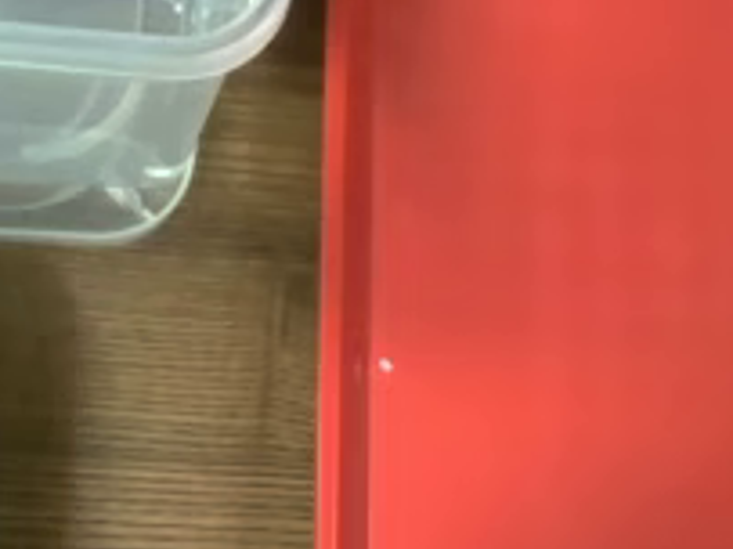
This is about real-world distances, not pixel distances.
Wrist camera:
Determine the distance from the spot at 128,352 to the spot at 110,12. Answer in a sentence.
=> A string stretched from the spot at 128,352 to the spot at 110,12 would measure 0.085 m.
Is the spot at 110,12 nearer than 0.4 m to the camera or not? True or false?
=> true
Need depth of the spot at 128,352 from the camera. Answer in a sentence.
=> The spot at 128,352 has a depth from the camera of 0.282 m.
